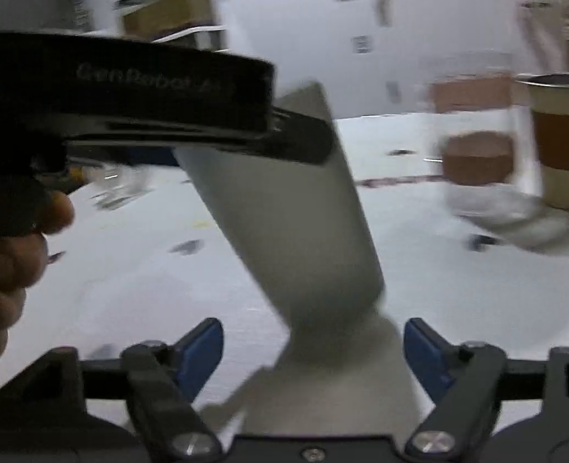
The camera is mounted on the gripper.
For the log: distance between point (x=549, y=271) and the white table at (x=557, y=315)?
~1.8 inches

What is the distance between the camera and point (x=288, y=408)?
~7.2 inches

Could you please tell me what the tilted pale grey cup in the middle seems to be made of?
Paper or thin plastic

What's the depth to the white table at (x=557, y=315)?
~7.3 inches

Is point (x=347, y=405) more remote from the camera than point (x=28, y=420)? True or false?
true

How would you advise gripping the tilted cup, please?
Gently, to avoid crushing it

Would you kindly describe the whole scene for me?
A pale grey cup is tilted over a white surface, with a black gripper arm across its top and a hand at the left edge. Black gripper jaws with bluish-grey pads are at the bottom of the view. In the blurry background on the right, there are a clear container with brown bands and a cup with a brown band.

